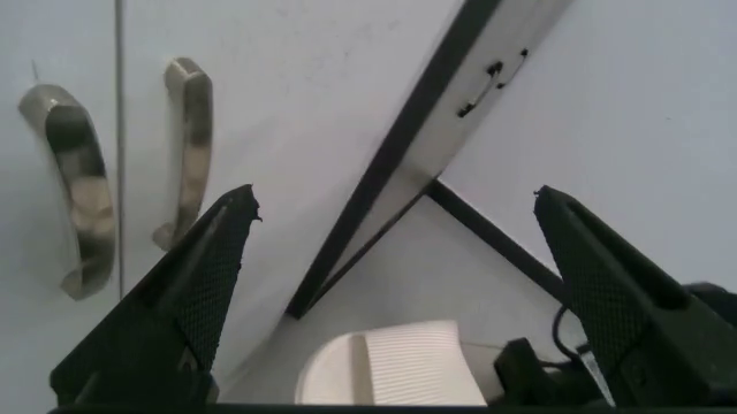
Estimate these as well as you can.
Identify the one closer to the camera: the surface at 305,339 or the surface at 545,67.
=> the surface at 305,339
Tell me if the surface at 370,301 is farther away than the surface at 488,208. True or false?
=> false
How far apart are the surface at 460,301 and the surface at 545,67 in real space, point to point in inches?
=> 29.8 inches
Where along the depth axis is the surface at 706,156, counting from the camera in inches?
=> 38.9 inches
